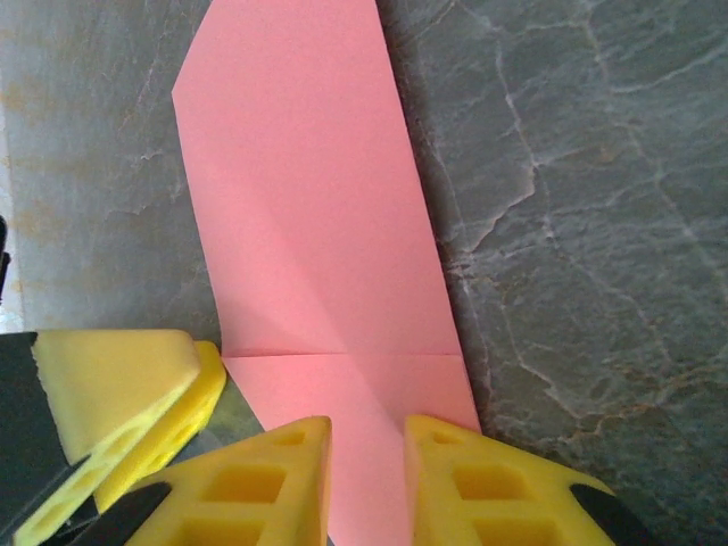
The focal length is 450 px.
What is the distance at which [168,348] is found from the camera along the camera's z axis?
129mm

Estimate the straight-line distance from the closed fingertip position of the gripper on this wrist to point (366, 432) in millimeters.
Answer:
11

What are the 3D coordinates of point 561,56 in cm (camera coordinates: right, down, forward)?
(3.0, -3.3, 6.9)

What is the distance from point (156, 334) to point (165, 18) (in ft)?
0.399

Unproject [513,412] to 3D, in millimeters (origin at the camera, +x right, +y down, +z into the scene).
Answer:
(26, 26, 80)

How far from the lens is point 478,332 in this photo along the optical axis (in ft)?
0.275

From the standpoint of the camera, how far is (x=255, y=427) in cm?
14.5

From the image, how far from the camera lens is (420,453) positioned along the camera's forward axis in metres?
0.074

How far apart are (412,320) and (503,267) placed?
22 millimetres

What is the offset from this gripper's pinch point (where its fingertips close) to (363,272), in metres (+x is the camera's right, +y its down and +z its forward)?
(-0.002, -0.034, 0.007)

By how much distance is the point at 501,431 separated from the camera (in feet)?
0.269

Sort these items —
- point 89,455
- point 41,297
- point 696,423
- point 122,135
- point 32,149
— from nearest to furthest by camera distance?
1. point 696,423
2. point 89,455
3. point 122,135
4. point 32,149
5. point 41,297

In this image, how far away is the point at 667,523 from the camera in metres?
0.064

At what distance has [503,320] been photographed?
80mm

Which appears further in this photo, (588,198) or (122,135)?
(122,135)

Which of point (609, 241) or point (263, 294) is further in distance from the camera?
point (263, 294)

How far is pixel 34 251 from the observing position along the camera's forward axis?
39.9cm

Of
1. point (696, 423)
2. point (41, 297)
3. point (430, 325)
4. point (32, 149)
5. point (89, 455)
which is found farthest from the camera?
point (41, 297)

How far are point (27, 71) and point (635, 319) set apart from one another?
1.481 feet

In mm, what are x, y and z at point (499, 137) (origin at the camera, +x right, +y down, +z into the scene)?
(23, -23, 77)

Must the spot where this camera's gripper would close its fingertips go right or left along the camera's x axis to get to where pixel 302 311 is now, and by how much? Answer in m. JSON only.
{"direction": "left", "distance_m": 0.018}

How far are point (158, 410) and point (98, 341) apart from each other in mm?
25

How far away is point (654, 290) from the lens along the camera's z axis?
0.063 metres

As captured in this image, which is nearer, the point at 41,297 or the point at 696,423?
the point at 696,423

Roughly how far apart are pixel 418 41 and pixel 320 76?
2.8cm

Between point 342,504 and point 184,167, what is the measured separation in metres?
0.127

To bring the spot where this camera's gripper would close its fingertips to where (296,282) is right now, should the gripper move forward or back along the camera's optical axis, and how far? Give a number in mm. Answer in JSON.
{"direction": "forward", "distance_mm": 26}
